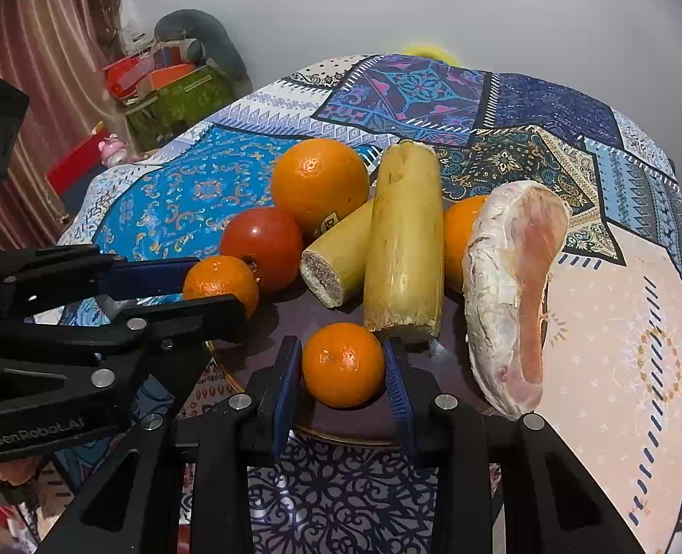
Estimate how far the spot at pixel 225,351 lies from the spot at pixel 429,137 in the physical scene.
Roughly 304 mm in a straight line.
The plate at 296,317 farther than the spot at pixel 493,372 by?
That's about 71 mm.
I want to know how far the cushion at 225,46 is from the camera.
1006 mm from the camera.
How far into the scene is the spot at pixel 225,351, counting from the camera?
133 mm or so.
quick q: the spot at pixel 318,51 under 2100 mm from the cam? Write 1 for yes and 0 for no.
1
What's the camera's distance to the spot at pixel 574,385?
That's 114 mm.
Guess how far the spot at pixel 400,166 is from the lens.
Roughly 143 mm.
